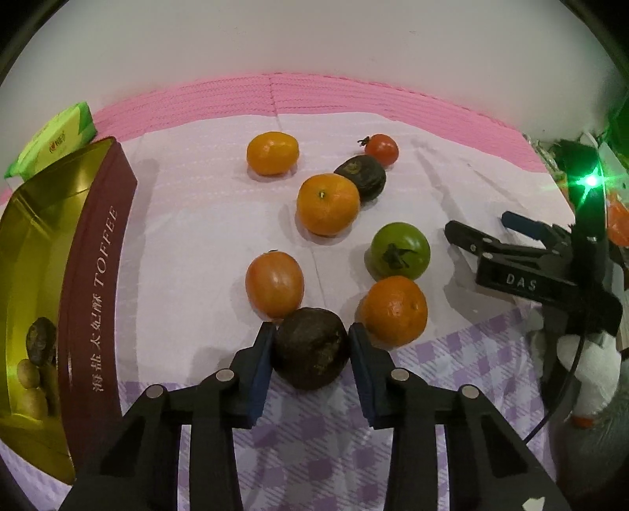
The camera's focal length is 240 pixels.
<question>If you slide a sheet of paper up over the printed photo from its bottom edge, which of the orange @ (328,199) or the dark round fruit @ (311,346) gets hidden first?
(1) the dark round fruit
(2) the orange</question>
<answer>1</answer>
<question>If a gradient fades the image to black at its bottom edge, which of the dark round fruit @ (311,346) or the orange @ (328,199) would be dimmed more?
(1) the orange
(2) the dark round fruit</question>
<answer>2</answer>
